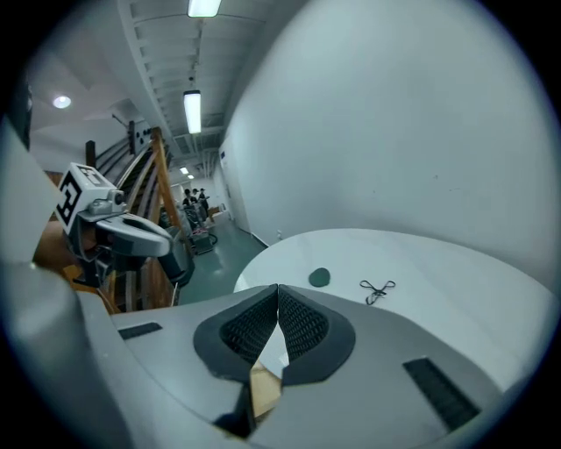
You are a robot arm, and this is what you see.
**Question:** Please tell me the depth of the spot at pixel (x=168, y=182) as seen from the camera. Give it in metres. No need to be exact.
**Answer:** 1.76 metres

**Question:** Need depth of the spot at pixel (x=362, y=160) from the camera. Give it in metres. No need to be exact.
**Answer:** 0.51 metres

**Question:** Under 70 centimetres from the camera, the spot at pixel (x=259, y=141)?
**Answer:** no

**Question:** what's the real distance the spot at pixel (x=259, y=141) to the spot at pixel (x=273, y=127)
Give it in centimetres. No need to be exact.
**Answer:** 34 centimetres

